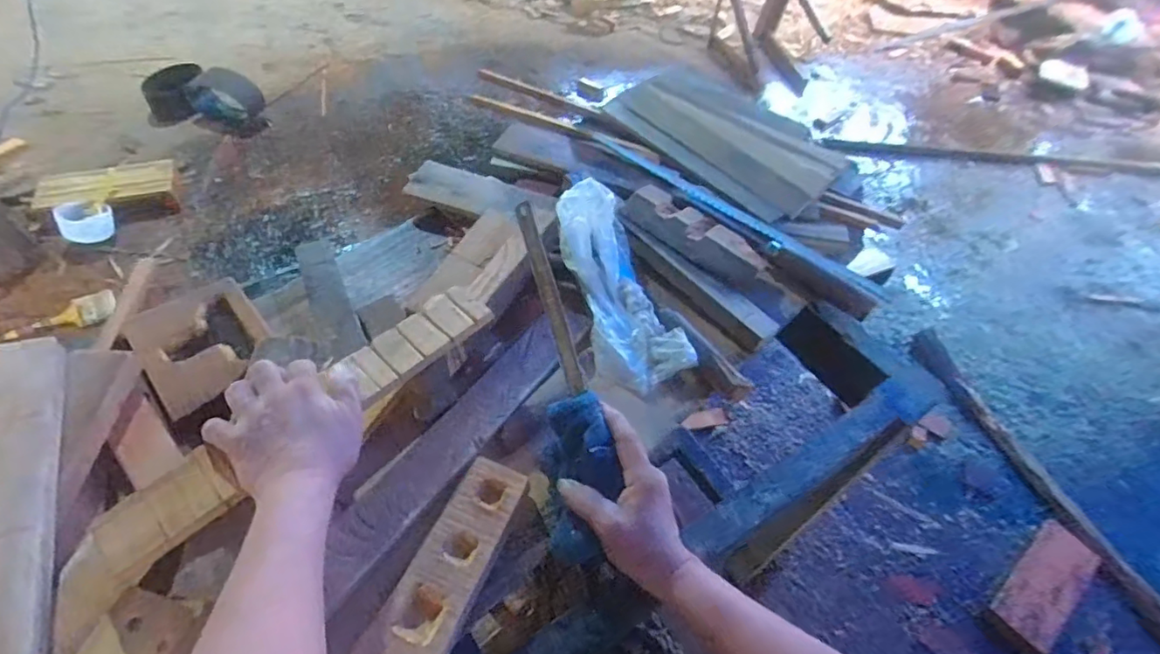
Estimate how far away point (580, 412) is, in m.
0.453
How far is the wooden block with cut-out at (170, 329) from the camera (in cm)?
53.8
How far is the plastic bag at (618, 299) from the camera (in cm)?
59.7
